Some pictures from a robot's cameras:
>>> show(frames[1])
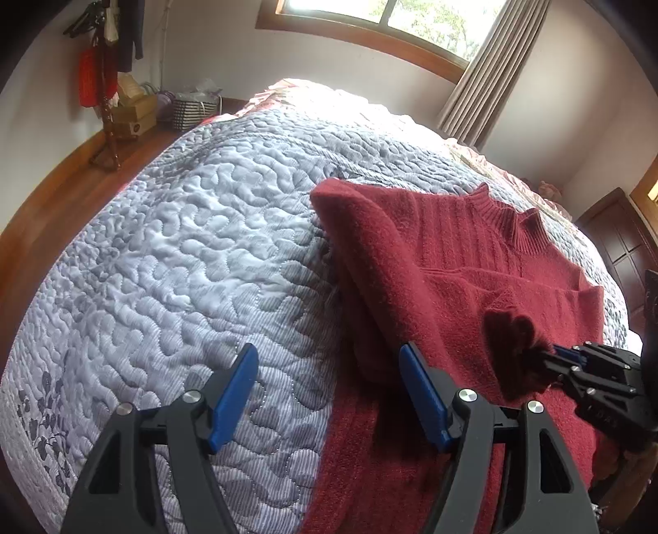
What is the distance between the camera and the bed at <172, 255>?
0.180 meters or so.
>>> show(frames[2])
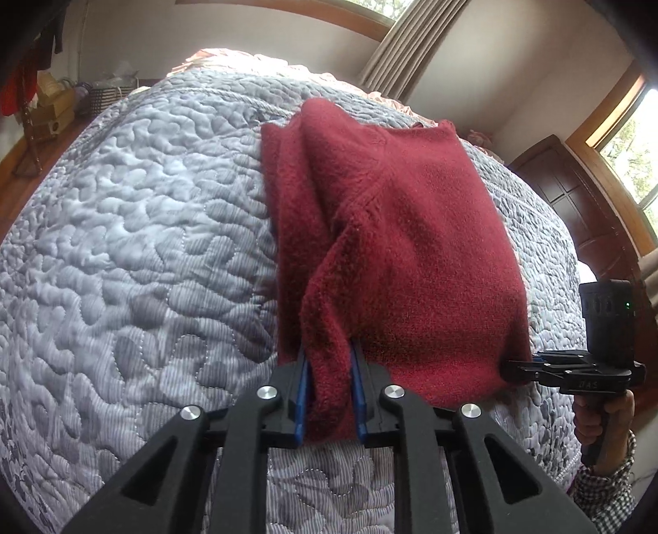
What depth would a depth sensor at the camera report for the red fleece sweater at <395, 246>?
It's 0.126 meters away.
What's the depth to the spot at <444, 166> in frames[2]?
Around 0.180 meters.
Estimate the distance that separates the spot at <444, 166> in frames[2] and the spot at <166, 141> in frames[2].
About 0.245 meters apart.
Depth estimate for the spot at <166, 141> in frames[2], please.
It's 0.168 meters away.
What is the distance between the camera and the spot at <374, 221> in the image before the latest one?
It's roughly 0.144 meters from the lens.
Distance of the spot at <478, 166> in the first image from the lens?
The spot at <478, 166> in the first image sits about 0.929 meters away.
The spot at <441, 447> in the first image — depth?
The spot at <441, 447> in the first image sits about 0.060 meters away.
